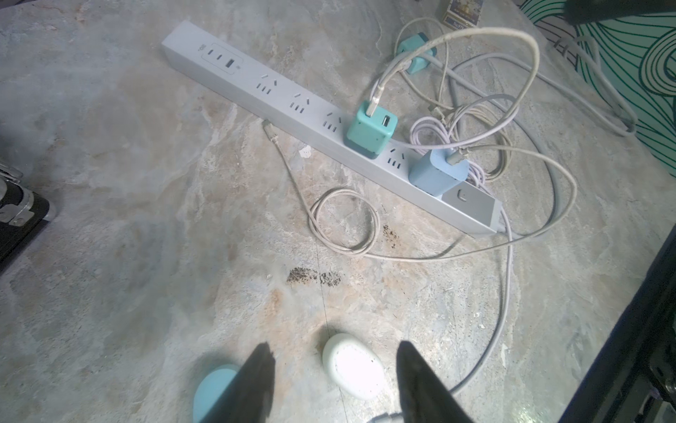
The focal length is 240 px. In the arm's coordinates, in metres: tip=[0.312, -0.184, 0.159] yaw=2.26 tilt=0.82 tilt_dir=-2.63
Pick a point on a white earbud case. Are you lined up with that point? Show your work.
White earbud case: pixel (353, 369)
Going straight down, the gripper lands at: (305, 322)
Gap right in the image ≈ 0.041 m
Gap up in the image ≈ -0.035 m
Image right, in the arm's axes = (cos(yaw), sin(yaw)) = (cos(2.26), sin(2.26)) = (-0.636, 0.772)
Image up, in the arm's axes = (-sin(yaw), cos(yaw)) = (-0.772, -0.636)
Move = gap right · image right + gap up · image up = 0.041 · (-0.636, 0.772) + (-0.035) · (-0.772, -0.636) = (0.001, 0.054) m
Goal = tip + move = (0.312, -0.184) + (0.001, 0.054) = (0.313, -0.130) m
Distance to move = √(0.001² + 0.054²) = 0.054 m
Lined up (within 0.02 m)? 0.054 ≥ 0.02, so no
